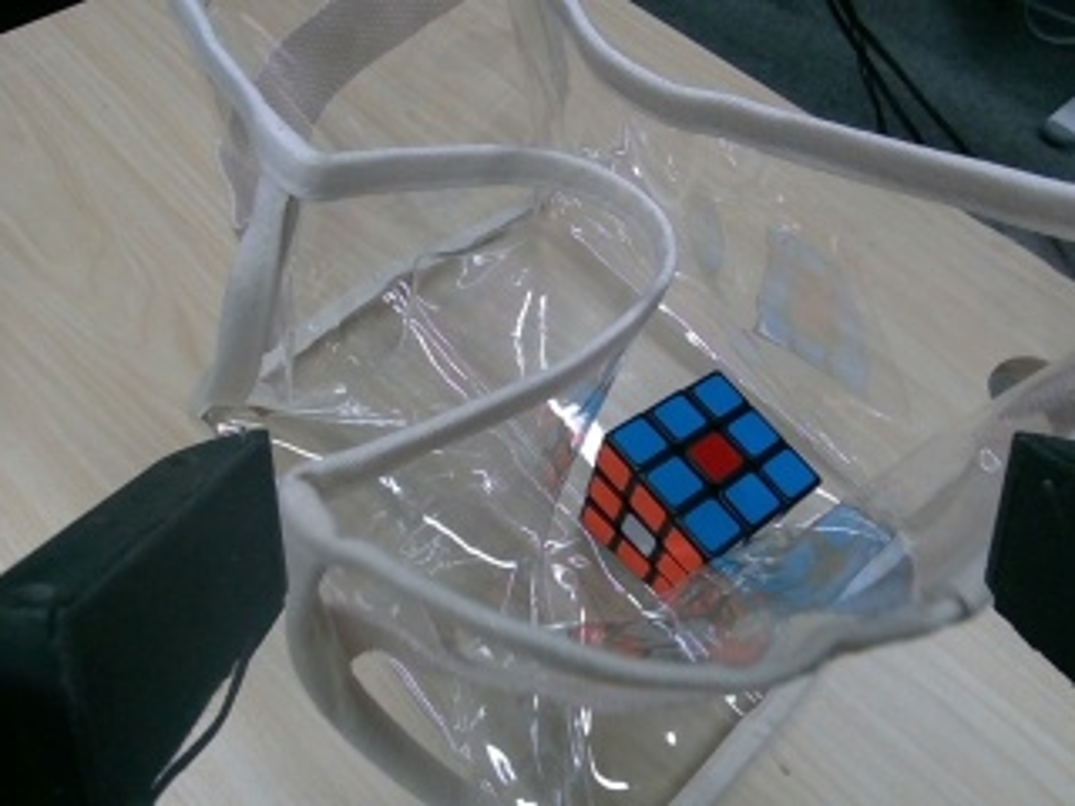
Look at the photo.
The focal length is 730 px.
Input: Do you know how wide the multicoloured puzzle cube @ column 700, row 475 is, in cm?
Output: 5.5 centimeters
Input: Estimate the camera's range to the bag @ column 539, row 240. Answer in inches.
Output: 14.6 inches
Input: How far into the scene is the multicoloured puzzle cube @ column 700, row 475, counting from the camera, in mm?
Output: 248 millimeters
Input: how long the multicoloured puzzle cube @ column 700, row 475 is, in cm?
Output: 7.9 centimeters
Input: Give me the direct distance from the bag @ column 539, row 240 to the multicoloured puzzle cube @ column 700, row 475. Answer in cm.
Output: 17.4 centimeters
